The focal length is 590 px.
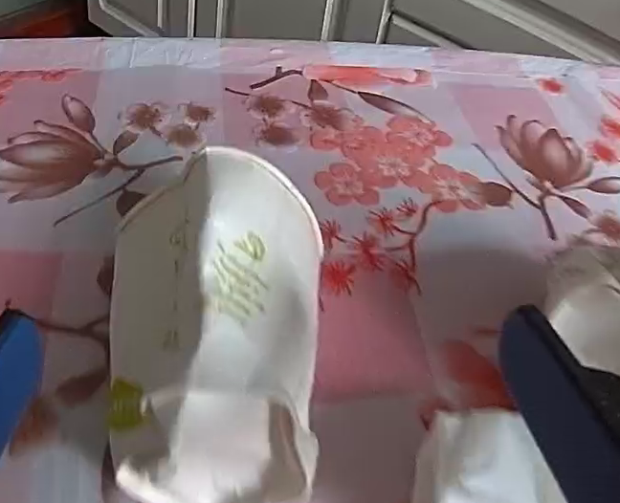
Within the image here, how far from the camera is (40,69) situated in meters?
0.248

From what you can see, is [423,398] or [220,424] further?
[423,398]

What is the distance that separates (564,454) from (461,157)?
177 millimetres

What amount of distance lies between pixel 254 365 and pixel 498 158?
0.175 m

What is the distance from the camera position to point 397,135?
0.823 ft

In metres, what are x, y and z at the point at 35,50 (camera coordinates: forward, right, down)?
(0.259, -0.137, -0.097)

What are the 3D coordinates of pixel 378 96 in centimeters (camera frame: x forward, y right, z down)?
(27.0, 3.3, -7.2)

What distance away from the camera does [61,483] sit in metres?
0.135

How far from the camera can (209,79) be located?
0.849 ft

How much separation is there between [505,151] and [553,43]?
43.3cm

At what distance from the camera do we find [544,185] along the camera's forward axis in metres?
0.243

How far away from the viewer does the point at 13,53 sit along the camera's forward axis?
0.255 metres

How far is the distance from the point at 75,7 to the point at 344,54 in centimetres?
132.4

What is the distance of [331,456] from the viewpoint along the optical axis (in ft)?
0.503

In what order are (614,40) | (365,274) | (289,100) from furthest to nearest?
1. (614,40)
2. (289,100)
3. (365,274)

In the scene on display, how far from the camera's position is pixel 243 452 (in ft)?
0.393

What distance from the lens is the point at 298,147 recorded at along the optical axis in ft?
0.773

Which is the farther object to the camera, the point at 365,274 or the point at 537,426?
the point at 365,274

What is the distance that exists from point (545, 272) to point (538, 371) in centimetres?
11.9

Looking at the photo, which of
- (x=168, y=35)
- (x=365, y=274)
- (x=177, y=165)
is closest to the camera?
(x=365, y=274)

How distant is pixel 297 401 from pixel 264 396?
11mm

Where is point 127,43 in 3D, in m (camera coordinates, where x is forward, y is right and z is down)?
(0.272, -0.091, -0.103)

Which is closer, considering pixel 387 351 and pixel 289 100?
pixel 387 351
